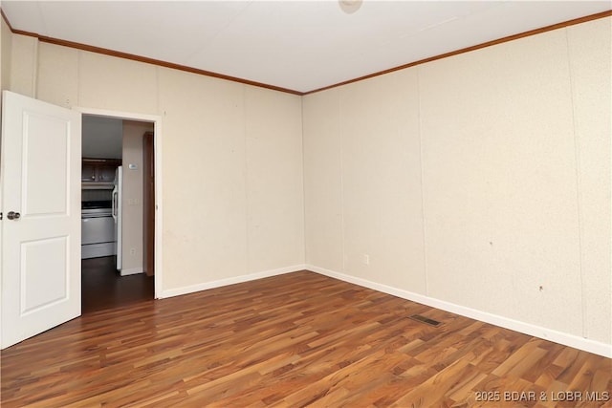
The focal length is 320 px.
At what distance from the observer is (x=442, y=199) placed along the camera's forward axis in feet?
11.5

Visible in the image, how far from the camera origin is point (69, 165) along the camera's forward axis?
321 cm

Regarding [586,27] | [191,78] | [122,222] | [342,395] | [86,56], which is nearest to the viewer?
[342,395]

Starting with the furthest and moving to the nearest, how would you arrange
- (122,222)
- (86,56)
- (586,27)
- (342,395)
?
1. (122,222)
2. (86,56)
3. (586,27)
4. (342,395)

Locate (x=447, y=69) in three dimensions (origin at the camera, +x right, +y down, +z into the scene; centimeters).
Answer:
(153, -146, 345)

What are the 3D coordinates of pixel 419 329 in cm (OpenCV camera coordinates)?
(106, 117, 299)

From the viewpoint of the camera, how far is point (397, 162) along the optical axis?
393 centimetres

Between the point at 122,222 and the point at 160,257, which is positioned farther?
the point at 122,222

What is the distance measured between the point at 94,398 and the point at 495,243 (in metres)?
3.48

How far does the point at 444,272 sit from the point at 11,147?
14.1 feet

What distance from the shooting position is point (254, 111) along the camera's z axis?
4.73 metres

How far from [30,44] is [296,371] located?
3.85 metres

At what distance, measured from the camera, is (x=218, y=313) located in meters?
3.42

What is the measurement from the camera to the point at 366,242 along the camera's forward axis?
434cm

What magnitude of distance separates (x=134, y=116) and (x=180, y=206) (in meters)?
1.19

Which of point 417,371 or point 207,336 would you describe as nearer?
point 417,371

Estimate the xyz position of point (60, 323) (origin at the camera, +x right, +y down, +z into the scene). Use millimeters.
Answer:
(-2402, 1170, 3123)

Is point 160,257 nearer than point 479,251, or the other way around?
point 479,251

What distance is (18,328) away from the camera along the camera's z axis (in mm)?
2738

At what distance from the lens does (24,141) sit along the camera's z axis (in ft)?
9.27

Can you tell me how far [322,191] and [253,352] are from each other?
9.35 ft

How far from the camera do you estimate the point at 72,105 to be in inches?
132

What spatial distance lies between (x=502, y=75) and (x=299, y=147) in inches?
117
